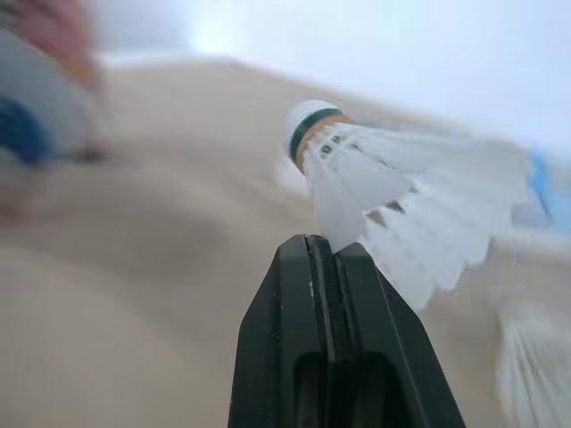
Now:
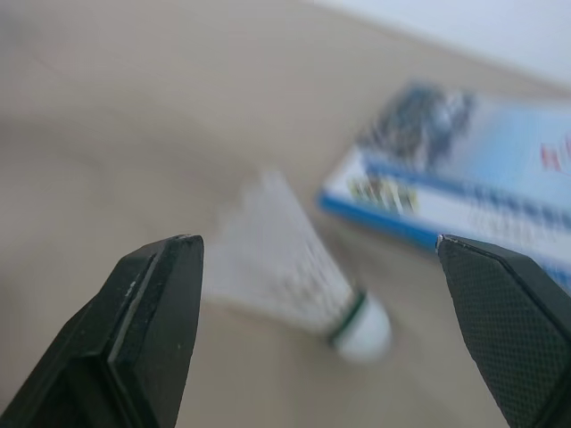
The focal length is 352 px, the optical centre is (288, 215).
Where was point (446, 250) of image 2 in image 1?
on the gripper
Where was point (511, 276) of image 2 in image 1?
on the gripper
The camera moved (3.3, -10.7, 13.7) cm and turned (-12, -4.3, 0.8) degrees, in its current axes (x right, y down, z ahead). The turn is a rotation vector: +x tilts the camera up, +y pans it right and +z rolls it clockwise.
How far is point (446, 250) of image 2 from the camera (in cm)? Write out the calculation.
In image 1: it moves with the camera, so can't triangulate
Depth by eye ≈ 9.8 cm
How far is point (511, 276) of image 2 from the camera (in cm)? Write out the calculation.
In image 1: it moves with the camera, so can't triangulate
Depth by eye ≈ 7.0 cm
